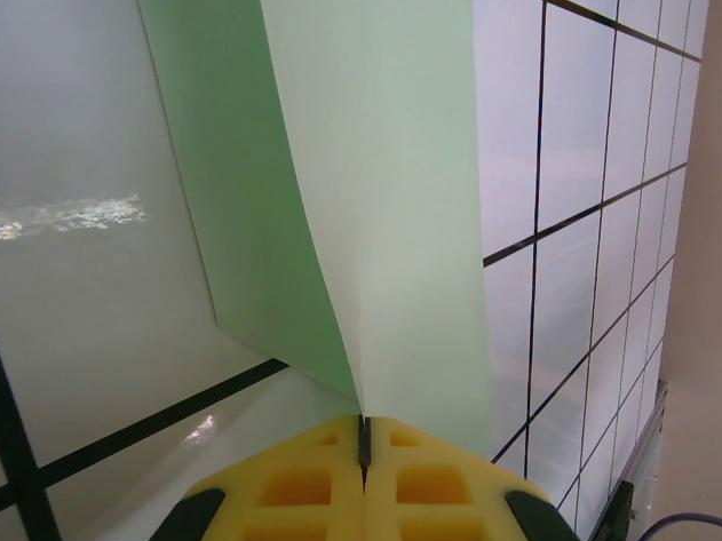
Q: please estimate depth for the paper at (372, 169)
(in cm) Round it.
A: Approximately 12 cm
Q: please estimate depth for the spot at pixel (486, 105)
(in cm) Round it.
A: Approximately 16 cm
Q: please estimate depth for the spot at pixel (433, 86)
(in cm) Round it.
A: Approximately 14 cm
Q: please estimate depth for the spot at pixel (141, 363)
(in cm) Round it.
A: Approximately 8 cm
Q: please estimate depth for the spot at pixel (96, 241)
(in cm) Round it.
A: Approximately 8 cm
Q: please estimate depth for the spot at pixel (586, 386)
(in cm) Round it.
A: Approximately 31 cm
